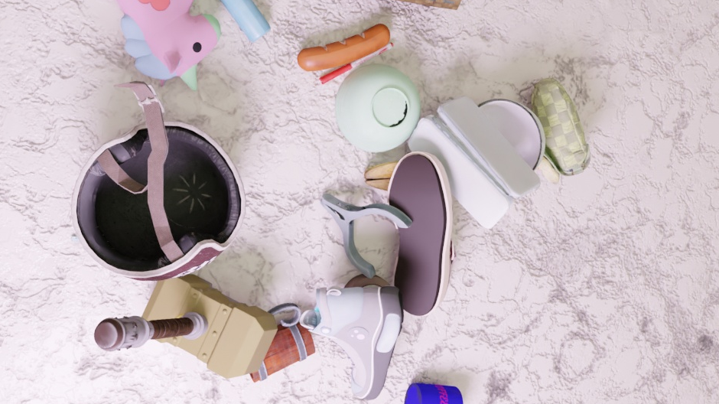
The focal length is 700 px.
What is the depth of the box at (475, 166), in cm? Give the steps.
Edge pixels: (445, 103), (528, 193)
Physical size ≈ 20.6 cm
Size in the image = √((528 − 445)² + (193 − 103)²) = 122 px
Depth = focal length × physical size / size in the image = 700 × 20.6 / 122 = 118.2 cm
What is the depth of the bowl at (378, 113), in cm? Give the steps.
Edge pixels: (373, 62), (373, 153)
Physical size ≈ 15.2 cm
Size in the image = 153 − 62 = 91 px
Depth = focal length × physical size / size in the image = 700 × 15.2 / 91 = 116.9 cm
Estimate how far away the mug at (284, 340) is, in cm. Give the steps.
Edge pixels: (250, 374), (313, 342)
Physical size ≈ 11.8 cm
Size in the image = √((313 − 250)² + (374 − 342)²) = 71 px
Depth = focal length × physical size / size in the image = 700 × 11.8 / 71 = 116.3 cm
